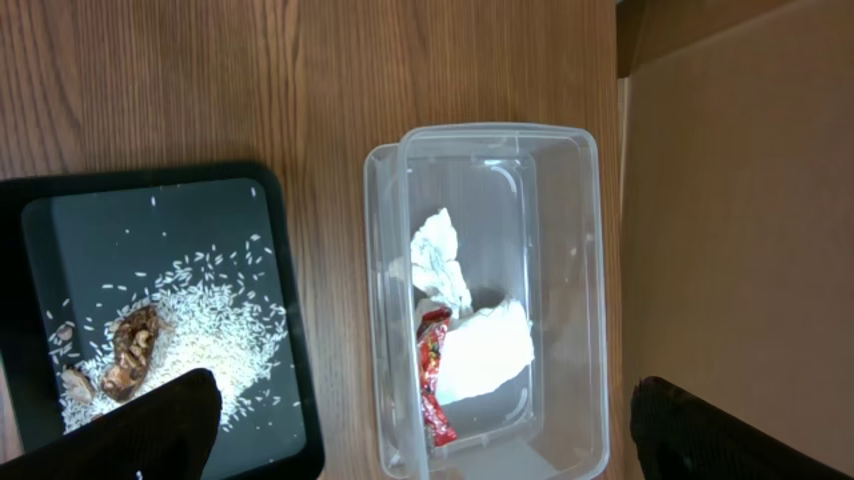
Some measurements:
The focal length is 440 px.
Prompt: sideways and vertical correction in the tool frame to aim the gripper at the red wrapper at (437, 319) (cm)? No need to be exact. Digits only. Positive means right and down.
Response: 1, 16

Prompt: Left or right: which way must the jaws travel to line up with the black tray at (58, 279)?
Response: left

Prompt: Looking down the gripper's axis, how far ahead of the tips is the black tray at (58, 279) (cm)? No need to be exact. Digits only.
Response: 20

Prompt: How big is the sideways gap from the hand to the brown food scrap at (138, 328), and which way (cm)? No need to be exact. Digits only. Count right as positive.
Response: -22

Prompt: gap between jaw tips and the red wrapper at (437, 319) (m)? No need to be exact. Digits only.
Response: 0.29

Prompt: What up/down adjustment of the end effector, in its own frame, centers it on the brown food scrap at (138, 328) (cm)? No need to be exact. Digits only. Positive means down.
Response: 13

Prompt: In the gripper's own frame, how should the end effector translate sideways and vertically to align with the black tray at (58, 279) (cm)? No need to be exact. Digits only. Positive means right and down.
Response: -27, 9

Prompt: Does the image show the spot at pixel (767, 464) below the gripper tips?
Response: yes

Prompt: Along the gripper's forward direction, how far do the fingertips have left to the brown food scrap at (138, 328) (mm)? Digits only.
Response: 187

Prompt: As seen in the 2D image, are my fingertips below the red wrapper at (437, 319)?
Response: yes

